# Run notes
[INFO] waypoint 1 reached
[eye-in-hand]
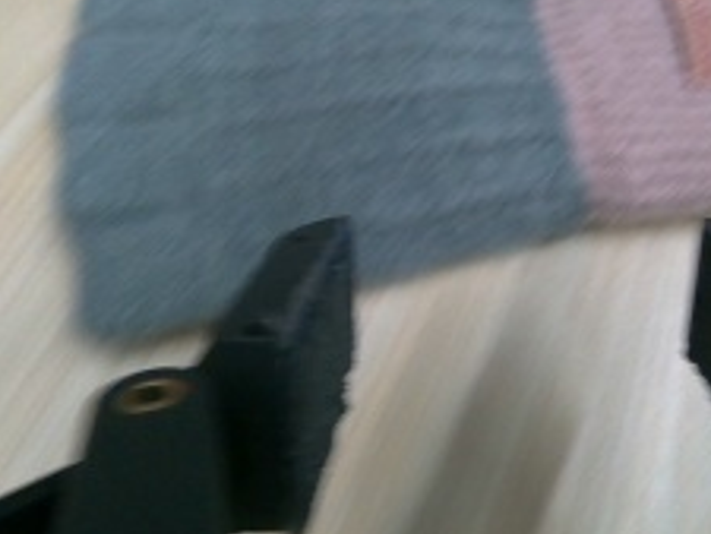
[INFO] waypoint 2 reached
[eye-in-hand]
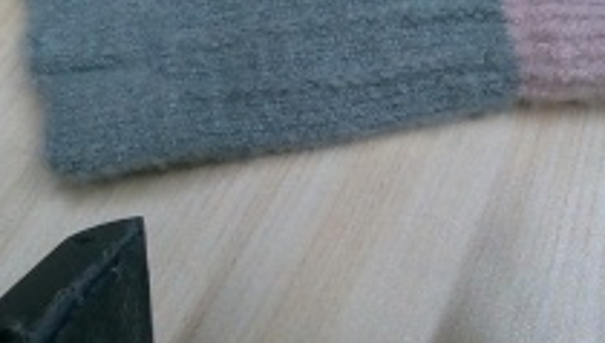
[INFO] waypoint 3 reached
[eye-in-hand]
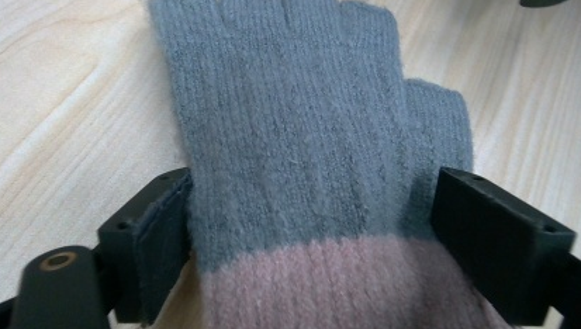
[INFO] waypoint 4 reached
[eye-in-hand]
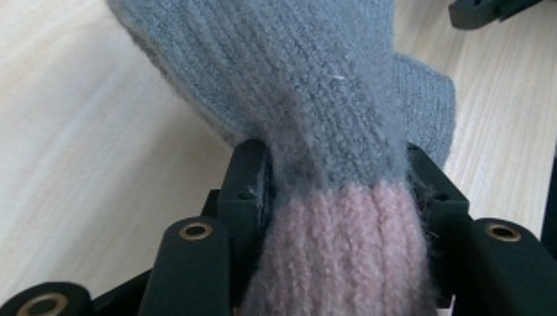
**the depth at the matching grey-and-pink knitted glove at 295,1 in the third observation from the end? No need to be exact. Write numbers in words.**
fourteen centimetres

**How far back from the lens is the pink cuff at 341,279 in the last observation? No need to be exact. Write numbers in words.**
seven centimetres

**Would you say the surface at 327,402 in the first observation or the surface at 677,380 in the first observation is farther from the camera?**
the surface at 677,380 in the first observation

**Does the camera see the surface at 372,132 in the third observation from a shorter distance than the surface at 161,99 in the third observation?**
yep

